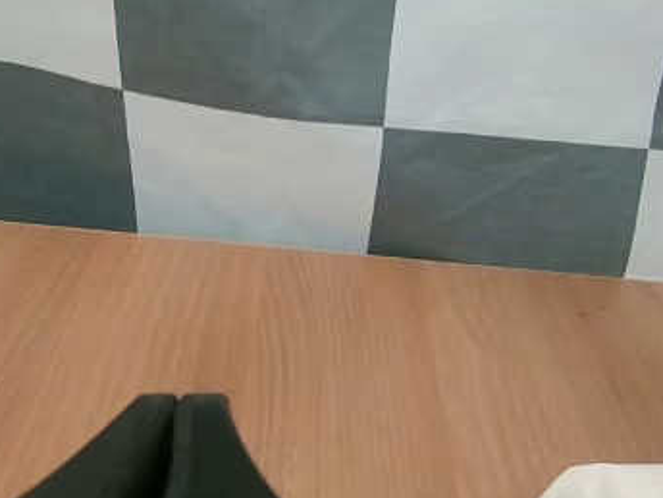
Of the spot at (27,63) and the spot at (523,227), the spot at (523,227) is lower.
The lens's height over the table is 0.225 m.
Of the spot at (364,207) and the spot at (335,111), the spot at (335,111) is higher.
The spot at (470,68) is 0.111 m above the table.
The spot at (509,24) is 0.135 m above the table.
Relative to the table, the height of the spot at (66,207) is 0.000 m.
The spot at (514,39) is 0.128 m above the table.
